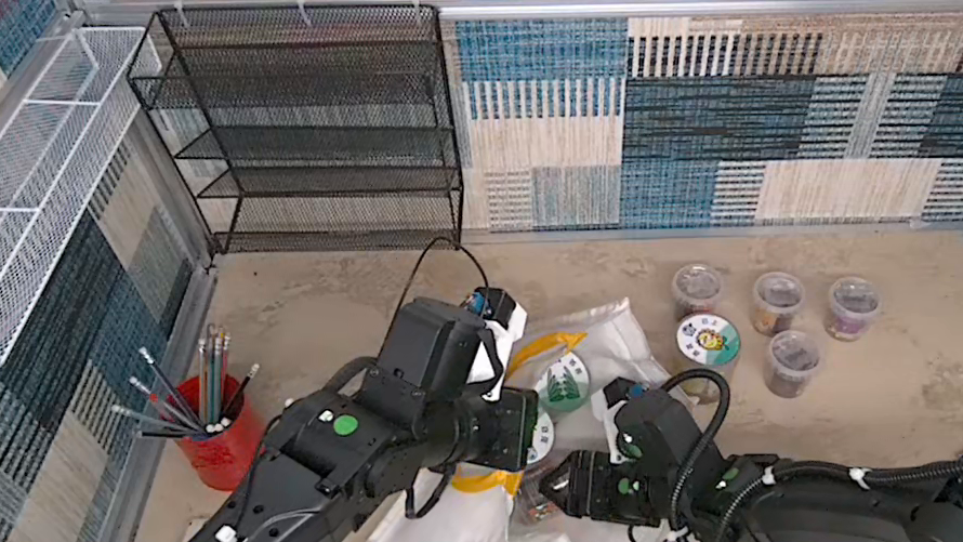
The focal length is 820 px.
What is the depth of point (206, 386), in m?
0.929
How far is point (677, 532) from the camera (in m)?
0.711
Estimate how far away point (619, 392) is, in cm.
86.0
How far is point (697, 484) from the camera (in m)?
0.719
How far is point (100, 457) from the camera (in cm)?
99.4
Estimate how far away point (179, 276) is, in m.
1.219
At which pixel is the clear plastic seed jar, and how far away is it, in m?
(700, 283), 1.101 m
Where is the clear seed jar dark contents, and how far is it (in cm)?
(853, 301), 107.6 cm
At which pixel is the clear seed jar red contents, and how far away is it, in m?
(778, 291), 1.086 m
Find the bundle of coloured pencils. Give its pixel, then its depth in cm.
(213, 344), 90.9 cm
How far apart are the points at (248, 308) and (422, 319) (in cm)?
68.4
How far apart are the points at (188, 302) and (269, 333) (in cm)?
17.8
